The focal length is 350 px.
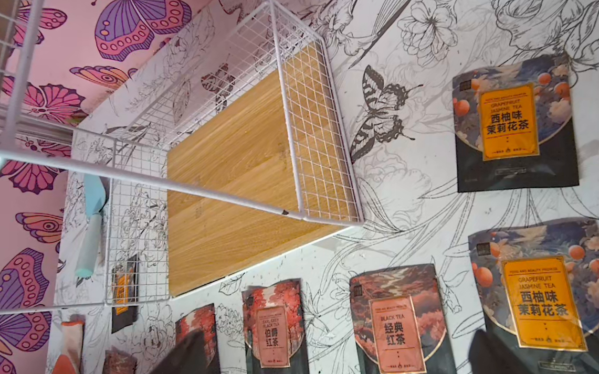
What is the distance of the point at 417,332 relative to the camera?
269 mm

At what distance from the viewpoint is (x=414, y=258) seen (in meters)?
0.279

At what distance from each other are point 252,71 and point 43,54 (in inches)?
18.60

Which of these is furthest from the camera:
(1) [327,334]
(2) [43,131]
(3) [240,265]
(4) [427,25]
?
(2) [43,131]

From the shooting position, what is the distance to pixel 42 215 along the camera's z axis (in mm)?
850

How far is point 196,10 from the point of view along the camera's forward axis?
604mm

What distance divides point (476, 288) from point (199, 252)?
12.60 inches

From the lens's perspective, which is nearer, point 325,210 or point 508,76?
point 508,76

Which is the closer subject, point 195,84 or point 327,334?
point 327,334

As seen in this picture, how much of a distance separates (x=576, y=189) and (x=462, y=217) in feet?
0.245

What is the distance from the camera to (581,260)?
202mm

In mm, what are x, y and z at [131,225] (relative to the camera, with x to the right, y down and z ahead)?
(-262, 54, 601)

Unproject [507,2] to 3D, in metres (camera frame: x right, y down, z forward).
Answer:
(0.163, -0.135, 0.250)

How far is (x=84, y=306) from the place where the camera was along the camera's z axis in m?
0.642

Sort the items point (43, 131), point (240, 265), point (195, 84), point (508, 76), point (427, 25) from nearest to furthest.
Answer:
1. point (508, 76)
2. point (427, 25)
3. point (240, 265)
4. point (195, 84)
5. point (43, 131)

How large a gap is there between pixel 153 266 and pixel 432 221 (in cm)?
41.3

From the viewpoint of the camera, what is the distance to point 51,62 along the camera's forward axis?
0.701m

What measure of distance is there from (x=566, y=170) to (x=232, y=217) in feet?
1.062

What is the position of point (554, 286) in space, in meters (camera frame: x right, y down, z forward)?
(0.158, 0.057, 0.209)

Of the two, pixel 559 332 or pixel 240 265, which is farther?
pixel 240 265

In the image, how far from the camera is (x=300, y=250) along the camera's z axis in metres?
0.358

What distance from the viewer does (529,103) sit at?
0.748 feet
